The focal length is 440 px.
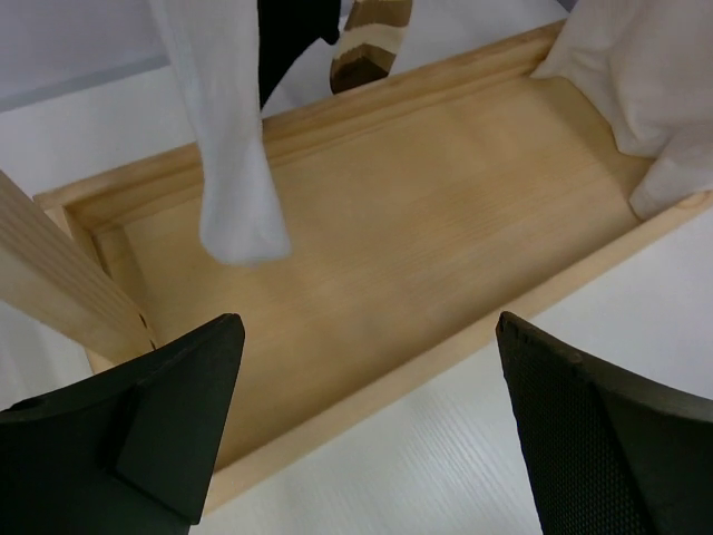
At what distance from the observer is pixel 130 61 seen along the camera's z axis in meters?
0.425

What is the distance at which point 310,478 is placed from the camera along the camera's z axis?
0.291m

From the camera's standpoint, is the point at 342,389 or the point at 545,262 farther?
the point at 545,262

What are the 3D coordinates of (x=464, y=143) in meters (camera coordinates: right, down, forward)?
(0.099, -0.122, 0.423)

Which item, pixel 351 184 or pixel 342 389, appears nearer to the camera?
pixel 342 389

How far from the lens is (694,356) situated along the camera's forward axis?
365 mm

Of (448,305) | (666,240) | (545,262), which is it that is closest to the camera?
(448,305)

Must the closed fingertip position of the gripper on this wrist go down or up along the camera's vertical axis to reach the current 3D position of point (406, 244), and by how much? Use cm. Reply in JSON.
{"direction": "up", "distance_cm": 3.9}

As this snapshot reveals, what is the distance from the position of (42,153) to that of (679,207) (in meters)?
0.541

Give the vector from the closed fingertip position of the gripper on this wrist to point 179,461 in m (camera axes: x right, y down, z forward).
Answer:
(-0.044, 0.027, -0.046)

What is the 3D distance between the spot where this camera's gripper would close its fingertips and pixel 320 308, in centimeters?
19.1

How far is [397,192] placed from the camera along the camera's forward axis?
0.390 m

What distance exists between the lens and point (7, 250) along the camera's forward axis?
133 millimetres

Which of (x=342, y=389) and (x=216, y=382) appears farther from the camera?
(x=342, y=389)

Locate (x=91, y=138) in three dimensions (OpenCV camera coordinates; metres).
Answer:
(-0.239, -0.114, 0.380)

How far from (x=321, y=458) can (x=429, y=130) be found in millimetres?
308

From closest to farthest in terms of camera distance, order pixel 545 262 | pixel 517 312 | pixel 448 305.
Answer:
pixel 517 312 → pixel 448 305 → pixel 545 262

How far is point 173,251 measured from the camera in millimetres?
340

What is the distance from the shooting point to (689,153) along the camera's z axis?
14.69 inches

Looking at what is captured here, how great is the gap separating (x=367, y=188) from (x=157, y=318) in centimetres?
20.0

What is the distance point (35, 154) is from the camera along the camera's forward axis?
1.201ft

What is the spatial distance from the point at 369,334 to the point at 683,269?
306 millimetres

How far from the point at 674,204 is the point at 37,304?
46.0 centimetres

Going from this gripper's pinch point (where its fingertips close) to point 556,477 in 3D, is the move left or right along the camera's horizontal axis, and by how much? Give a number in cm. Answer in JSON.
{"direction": "right", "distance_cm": 4.5}

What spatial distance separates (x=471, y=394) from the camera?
0.328 m

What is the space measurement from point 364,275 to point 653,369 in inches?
9.85

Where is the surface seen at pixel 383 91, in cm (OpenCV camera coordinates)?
(1.9, -15.3, 37.7)
